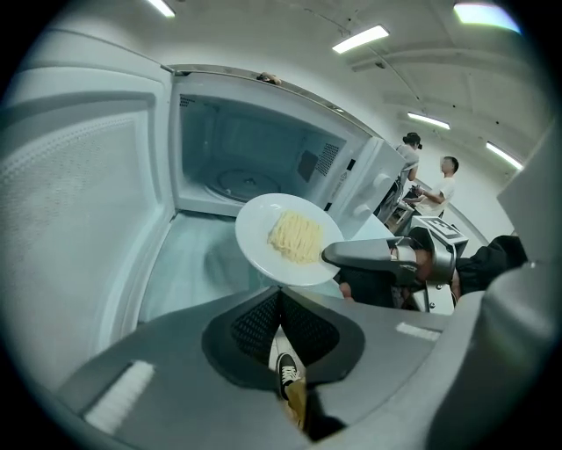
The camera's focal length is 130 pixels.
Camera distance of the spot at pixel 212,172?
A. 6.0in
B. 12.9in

B

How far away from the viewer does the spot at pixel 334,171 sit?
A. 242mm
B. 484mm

A

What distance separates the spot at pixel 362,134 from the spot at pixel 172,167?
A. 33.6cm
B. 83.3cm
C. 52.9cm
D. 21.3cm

A

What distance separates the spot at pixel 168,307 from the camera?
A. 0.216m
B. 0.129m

B

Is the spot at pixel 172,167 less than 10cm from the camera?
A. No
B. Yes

A

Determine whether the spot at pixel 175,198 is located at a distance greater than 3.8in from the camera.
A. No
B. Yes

B

